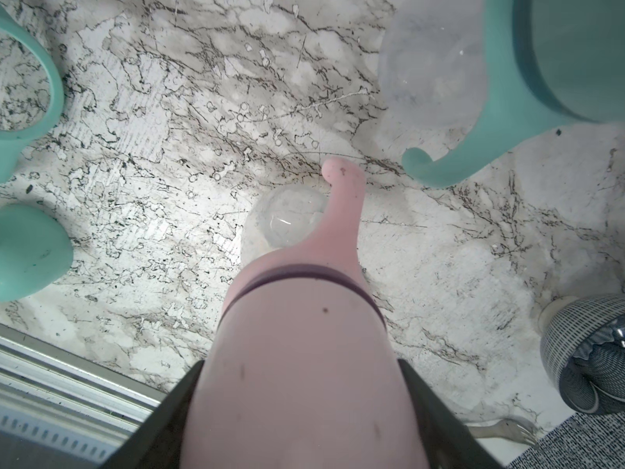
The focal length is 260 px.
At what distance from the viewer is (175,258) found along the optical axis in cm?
22.9

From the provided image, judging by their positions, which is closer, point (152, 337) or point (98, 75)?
point (98, 75)

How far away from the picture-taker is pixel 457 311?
0.909 feet

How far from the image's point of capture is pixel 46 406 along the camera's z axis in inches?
10.78

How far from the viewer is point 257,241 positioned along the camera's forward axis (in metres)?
0.230

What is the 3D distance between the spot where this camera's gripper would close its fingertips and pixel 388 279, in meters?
0.177

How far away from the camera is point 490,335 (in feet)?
0.960

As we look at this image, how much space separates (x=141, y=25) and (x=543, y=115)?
22.9 centimetres

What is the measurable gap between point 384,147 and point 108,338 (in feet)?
1.005

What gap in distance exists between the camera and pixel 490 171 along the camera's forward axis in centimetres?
22.8

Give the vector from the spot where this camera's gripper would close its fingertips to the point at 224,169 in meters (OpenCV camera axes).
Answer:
(-0.067, -0.097, 0.110)

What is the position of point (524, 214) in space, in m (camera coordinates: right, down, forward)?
(0.190, -0.017, 0.245)

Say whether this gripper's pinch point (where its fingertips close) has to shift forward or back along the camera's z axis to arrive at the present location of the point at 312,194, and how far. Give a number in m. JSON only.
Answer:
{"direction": "forward", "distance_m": 0.124}

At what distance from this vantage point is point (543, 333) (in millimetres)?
286

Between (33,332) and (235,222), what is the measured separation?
0.225 meters

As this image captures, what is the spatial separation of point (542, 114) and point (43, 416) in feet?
1.540

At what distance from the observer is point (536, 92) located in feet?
0.271

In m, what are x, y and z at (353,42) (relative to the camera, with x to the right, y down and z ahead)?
(0.029, -0.128, 0.185)

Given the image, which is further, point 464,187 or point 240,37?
point 464,187

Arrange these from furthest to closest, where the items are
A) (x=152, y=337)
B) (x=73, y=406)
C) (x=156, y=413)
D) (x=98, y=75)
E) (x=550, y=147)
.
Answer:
1. (x=73, y=406)
2. (x=152, y=337)
3. (x=550, y=147)
4. (x=98, y=75)
5. (x=156, y=413)

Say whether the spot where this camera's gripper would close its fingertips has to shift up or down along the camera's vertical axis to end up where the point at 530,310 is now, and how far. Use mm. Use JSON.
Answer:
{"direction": "down", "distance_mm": 26}

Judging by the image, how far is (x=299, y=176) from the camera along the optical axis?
0.705ft

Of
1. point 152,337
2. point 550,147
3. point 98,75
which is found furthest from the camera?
point 152,337

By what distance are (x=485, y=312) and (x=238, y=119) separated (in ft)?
0.964

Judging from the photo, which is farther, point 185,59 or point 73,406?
point 73,406

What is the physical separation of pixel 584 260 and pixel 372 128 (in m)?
0.250

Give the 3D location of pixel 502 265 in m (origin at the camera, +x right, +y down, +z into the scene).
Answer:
(0.183, 0.028, 0.262)
